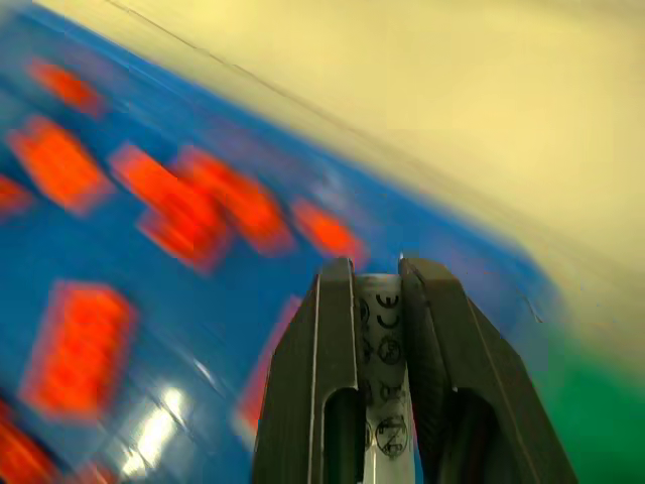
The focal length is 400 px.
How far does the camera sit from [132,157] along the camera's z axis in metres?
0.241

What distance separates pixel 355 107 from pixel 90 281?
18.7cm

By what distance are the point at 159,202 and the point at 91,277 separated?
55 millimetres

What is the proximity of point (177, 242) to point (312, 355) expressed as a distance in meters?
0.174

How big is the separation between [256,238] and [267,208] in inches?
0.72

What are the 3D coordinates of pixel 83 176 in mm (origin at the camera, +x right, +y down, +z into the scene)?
(-143, -39, 240)

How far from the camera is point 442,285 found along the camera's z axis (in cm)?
7.4

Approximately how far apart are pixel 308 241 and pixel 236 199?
0.161 ft

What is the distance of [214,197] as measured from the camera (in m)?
0.226

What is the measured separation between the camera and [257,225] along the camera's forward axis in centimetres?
21.8

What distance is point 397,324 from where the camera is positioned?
0.278 ft

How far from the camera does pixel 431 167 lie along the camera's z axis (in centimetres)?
23.1

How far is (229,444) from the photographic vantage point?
0.609 ft

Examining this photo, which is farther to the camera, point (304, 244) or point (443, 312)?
point (304, 244)

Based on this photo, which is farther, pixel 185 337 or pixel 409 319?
pixel 185 337

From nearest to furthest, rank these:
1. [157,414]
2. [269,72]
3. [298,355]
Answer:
[298,355] < [157,414] < [269,72]

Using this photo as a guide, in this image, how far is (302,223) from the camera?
216mm

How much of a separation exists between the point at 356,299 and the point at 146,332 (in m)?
0.166

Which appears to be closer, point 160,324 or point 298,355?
point 298,355

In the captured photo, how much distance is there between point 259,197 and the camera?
0.224m

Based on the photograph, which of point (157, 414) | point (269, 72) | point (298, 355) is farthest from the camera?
point (269, 72)

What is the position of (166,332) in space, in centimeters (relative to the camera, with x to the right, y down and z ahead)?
(-7.8, 4.7, 20.5)

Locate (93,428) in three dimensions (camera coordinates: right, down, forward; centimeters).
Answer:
(-10.8, 9.0, 19.0)
